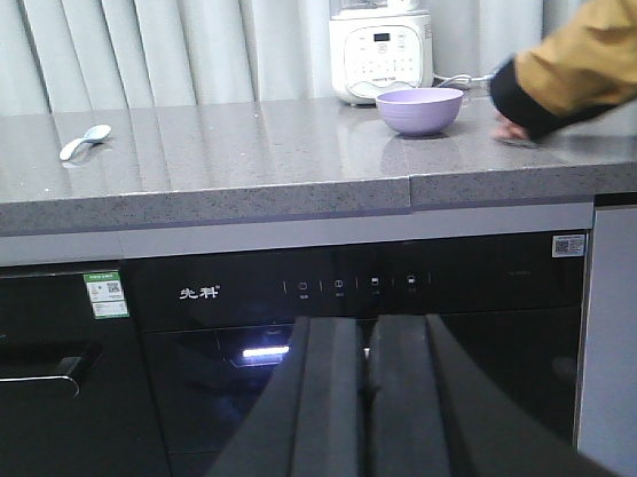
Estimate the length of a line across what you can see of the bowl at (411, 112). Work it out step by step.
True size ~ 11.5 cm
Endpoints: (381, 114), (459, 110)
Size in the image = sqrt((459 - 381)**2 + (114 - 110)**2) = 78 px
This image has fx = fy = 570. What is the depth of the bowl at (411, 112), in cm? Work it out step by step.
Distance from the camera = focal length * true size / size in the image = 570 * 11.5 / 78 = 84.0 cm
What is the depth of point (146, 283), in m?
0.744
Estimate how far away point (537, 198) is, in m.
0.698
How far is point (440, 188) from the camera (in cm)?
68.6
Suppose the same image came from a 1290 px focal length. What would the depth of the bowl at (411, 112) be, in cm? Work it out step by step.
Distance from the camera = focal length * true size / size in the image = 1290 * 11.5 / 78 = 190.2 cm
